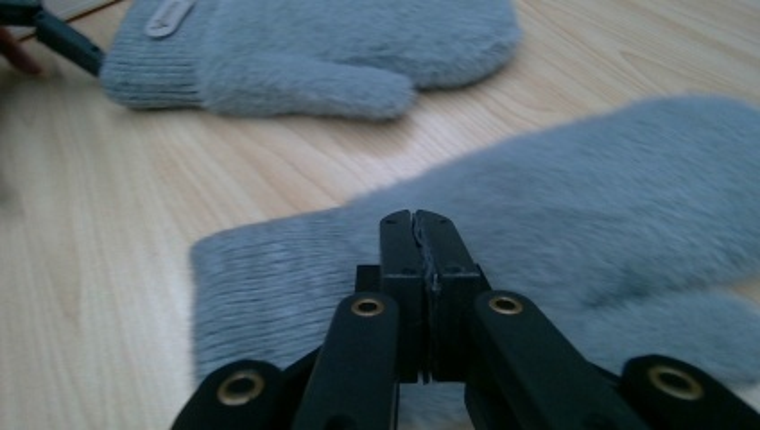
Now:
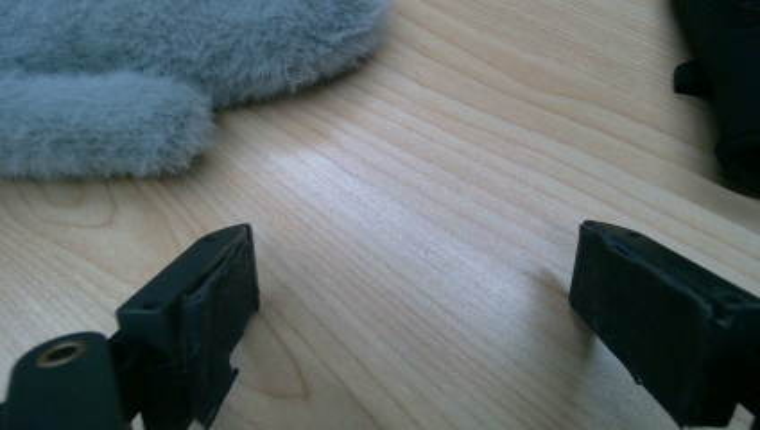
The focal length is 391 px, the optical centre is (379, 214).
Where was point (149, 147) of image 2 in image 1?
moved
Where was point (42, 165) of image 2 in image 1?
moved
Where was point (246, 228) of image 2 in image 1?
on the gripper
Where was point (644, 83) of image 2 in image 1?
out of view
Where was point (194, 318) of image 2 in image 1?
on the gripper
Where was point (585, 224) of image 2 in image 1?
on the gripper
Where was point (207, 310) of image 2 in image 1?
on the gripper
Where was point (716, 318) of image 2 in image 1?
on the gripper
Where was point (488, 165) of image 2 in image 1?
out of view
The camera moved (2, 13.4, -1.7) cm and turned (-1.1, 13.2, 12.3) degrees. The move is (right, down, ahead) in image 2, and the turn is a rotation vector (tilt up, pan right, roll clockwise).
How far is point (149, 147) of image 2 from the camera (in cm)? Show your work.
Match in image 1: it moved, so can't triangulate
Depth by eye ≈ 10.3 cm
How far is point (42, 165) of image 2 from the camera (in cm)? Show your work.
Match in image 1: it moved, so can't triangulate
Depth by eye ≈ 10.5 cm
